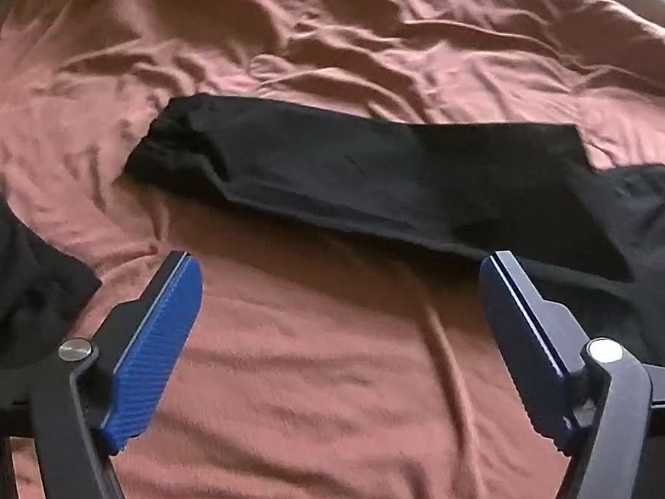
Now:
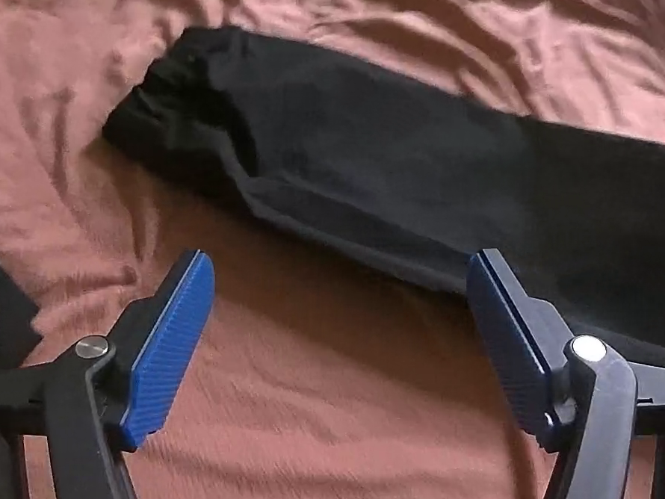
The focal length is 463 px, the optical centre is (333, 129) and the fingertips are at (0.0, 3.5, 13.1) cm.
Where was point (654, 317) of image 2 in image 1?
[540, 247]
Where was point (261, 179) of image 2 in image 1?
[231, 182]
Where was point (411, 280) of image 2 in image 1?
[339, 229]
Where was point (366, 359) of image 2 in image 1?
[313, 284]
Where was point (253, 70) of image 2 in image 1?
[219, 118]
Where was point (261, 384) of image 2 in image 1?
[243, 303]
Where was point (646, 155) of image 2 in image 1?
[512, 132]
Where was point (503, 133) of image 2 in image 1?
[400, 136]
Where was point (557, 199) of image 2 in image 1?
[443, 174]
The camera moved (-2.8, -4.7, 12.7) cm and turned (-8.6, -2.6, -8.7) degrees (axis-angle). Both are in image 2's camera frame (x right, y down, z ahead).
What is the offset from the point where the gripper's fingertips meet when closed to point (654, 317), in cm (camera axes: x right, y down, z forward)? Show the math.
Match in image 1: (540, 247)
Lens distortion: too large to triangulate
Depth by eye ≈ 21.2 cm
Right of the camera ≈ 19.3 cm
Down from the camera ≈ 11.3 cm
From the fingertips = (right, down, depth) - fingertips = (19.3, 11.3, 21.2) - (0.0, 3.5, 13.1) = (19.3, 7.8, 8.1) cm
Between the fingers? no
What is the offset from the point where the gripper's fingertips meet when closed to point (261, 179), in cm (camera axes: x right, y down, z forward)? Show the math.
Match in image 1: (231, 182)
Lens distortion: small
Corrected for the turn = (231, 182) rotated by (8.6, 2.6, 8.7) degrees = (252, 98)
Shift in y = 98 - 179 = -81 px
Pixels from centre = 98 - 129 = -31 px
Depth = (focal length · move down - pixels from centre · move ahead) / shift = (463 · (-4.7) - (-31) · 12.7) / (-81) = (-2176.1 - (-393.7)) / (-81) = -1782.4 / (-81) = 22.0 cm
Right of the camera = (x - centre x) · depth / focal length = (261 - 333) · 22.0 / 463 = -3.4 cm
Down from the camera = (y - centre y) · depth / focal length = (179 - 129) · 22.0 / 463 = 2.4 cm
From the fingertips = (right, down, depth) - fingertips = (-3.4, 2.4, 22.0) - (0.0, 3.5, 13.1) = (-3.4, -1.1, 8.9) cm
Between the fingers? no
